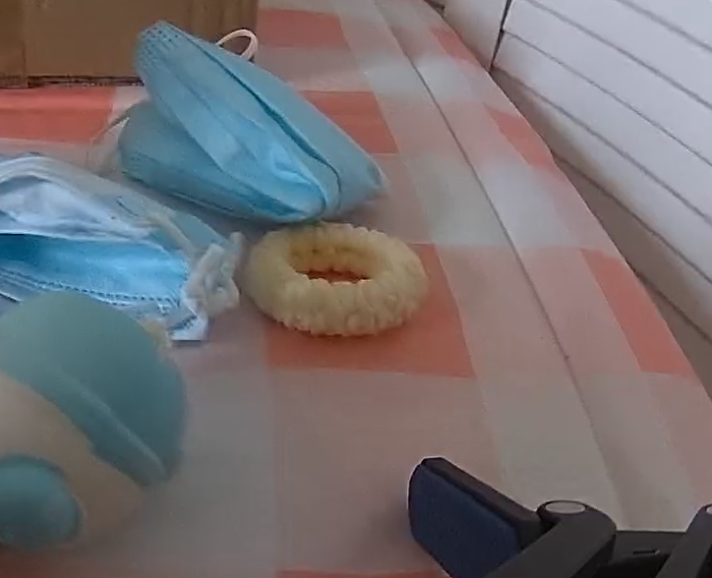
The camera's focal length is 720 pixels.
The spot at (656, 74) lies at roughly 34.2 centimeters from the camera.
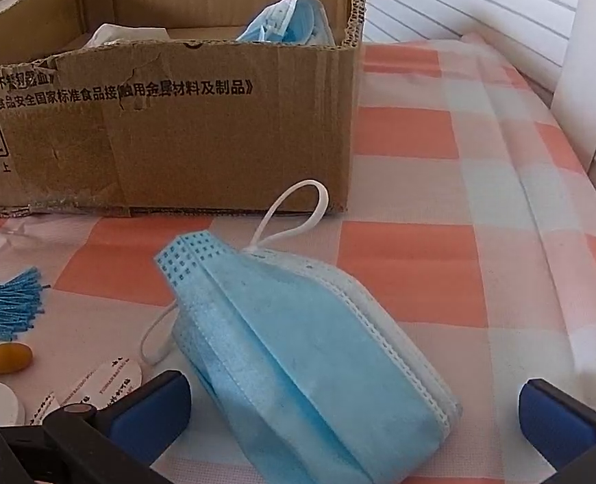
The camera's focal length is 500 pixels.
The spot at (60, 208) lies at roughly 22.4 centimeters from the camera.
